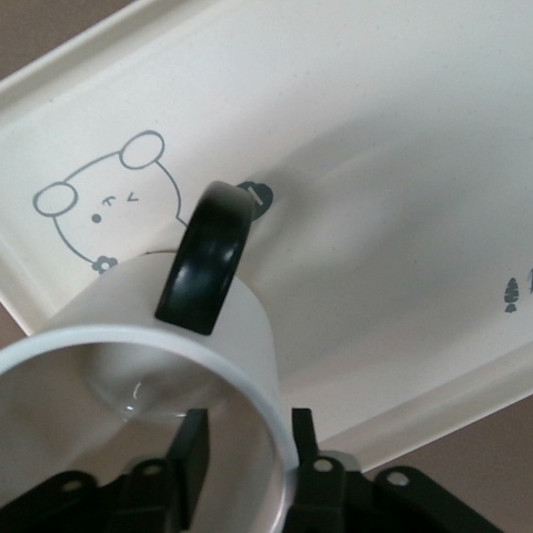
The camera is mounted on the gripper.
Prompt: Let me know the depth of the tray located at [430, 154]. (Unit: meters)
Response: 0.179 m

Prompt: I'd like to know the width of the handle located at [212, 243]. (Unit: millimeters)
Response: 16 mm

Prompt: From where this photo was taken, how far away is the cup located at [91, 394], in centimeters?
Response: 18.4 cm

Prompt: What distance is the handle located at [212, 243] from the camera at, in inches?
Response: 4.5 in

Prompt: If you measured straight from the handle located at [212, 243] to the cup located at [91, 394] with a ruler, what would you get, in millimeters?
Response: 112 mm

